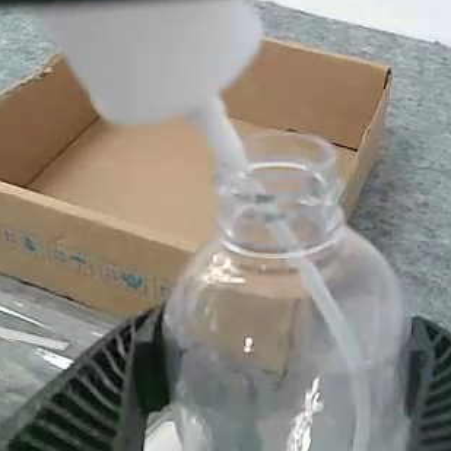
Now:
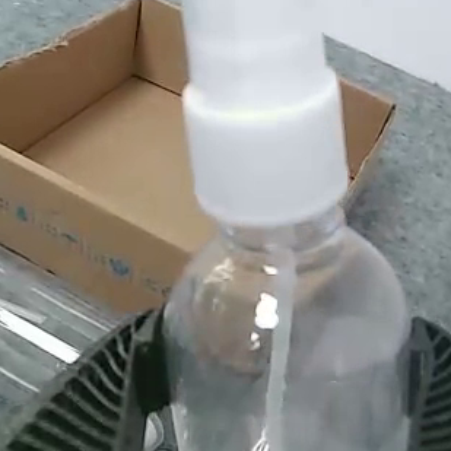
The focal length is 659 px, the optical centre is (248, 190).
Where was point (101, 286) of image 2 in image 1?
[118, 303]
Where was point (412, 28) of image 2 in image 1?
out of view
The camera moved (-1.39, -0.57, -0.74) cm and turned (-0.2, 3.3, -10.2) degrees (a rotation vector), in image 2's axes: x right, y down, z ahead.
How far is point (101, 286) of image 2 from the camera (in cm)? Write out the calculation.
Same point in image 1: (118, 303)
Lens distortion: small
Corrected for the turn = (118, 303) rotated by (0.2, -3.3, 10.2) degrees = (60, 274)
Shift in x = 60 - 101 = -41 px
Pixels from centre = 60 - 248 = -188 px
Depth = (focal length * move right - pixels from centre * move ahead) / shift = (659 * (-1.39) - (-188) * (-0.74)) / (-41) = (-916.01 - 139.12) / (-41) = -1055.13 / (-41) = 25.7 cm
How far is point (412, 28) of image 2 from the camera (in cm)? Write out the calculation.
Same point in image 1: out of view, so can't triangulate
Estimated depth ~ 46.2 cm
